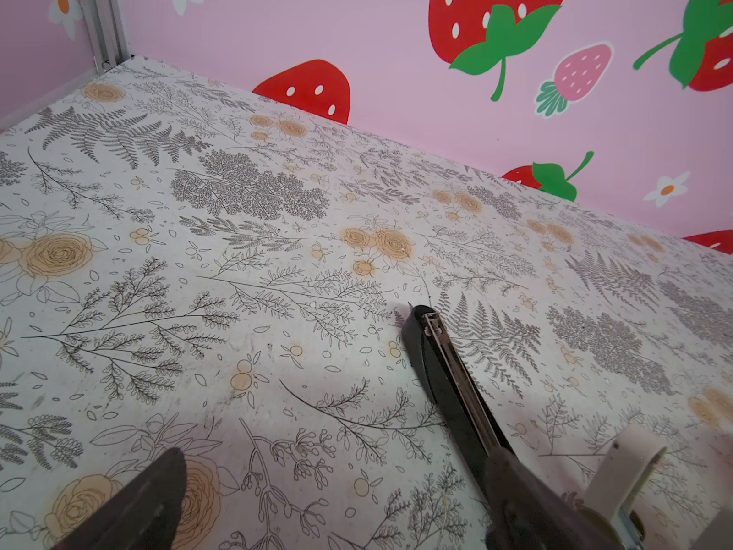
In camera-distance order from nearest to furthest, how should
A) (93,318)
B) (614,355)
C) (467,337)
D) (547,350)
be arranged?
(93,318) → (467,337) → (547,350) → (614,355)

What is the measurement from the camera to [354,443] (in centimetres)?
18.9

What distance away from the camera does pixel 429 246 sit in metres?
0.351

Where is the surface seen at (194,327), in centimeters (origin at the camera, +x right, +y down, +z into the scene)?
(-11.9, 3.4, 20.0)

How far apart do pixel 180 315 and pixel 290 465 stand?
0.119 meters

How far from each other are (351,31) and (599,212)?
19.61 inches

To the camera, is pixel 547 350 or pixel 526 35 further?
pixel 526 35

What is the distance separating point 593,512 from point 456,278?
0.193m

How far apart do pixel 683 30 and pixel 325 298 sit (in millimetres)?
577

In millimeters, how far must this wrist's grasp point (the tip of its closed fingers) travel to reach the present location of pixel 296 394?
112

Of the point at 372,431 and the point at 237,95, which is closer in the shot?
the point at 372,431

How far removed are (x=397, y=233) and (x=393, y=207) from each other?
0.046m

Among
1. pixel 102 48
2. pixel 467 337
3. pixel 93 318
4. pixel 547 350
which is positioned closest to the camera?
pixel 93 318

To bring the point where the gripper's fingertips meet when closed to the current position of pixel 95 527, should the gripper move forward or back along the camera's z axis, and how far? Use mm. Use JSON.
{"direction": "back", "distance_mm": 34}

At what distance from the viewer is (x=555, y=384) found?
28.0cm

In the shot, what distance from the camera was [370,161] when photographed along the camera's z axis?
43.3 centimetres

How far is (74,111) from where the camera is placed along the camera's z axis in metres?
0.299

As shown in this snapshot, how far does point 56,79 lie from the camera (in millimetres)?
348

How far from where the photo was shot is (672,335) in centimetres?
39.6

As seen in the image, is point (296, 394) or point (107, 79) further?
point (107, 79)

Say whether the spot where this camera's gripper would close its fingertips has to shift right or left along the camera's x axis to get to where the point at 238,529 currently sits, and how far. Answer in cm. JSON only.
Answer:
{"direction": "left", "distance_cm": 5.4}

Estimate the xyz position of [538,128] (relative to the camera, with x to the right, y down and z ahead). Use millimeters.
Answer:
(272, -217, 529)

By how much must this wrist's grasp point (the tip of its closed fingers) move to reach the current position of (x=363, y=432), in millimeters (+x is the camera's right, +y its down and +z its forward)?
(7, 41, 104)

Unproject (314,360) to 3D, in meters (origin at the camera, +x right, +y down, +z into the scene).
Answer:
(-0.038, 0.058, 0.216)

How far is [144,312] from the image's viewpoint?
0.194 m

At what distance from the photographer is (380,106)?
0.503m

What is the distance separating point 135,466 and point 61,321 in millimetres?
101
